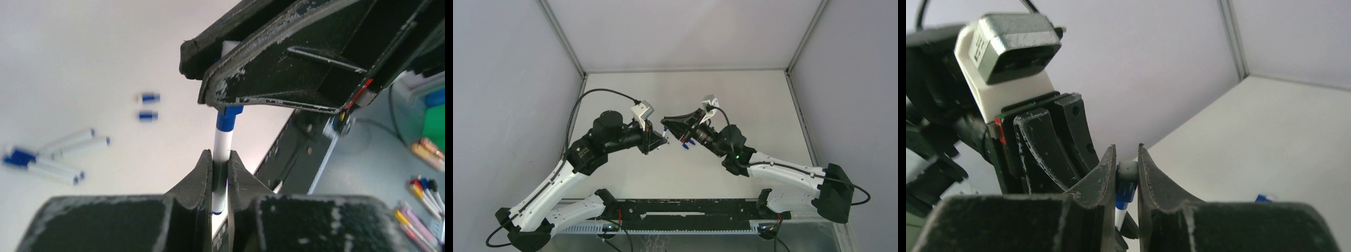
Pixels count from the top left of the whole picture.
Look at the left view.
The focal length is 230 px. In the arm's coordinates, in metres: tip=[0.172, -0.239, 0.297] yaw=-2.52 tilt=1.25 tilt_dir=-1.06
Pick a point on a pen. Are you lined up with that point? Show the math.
Pen: pixel (223, 140)
Going straight down, the gripper lands at: (173, 188)
Error right in the image ≈ -0.009 m, ignoring height (the point only appears right of the landing spot because of the viewpoint)
Error up in the image ≈ -0.001 m
Image right, in the arm's axes = (cos(yaw), sin(yaw)) = (cos(-2.52), sin(-2.52)) = (-0.813, -0.582)
Image up, in the arm's axes = (-sin(yaw), cos(yaw)) = (0.582, -0.813)
Move = error right · image right + error up · image up = -0.009 · (-0.813, -0.582) + (-0.001) · (0.582, -0.813) = (0.007, 0.006) m
Target = tip + move = (0.172, -0.239) + (0.007, 0.006) = (0.179, -0.233) m
Distance to move = √(0.007² + 0.006²) = 0.009 m
Lined up (within 0.02 m)? 0.009 < 0.02, so yes
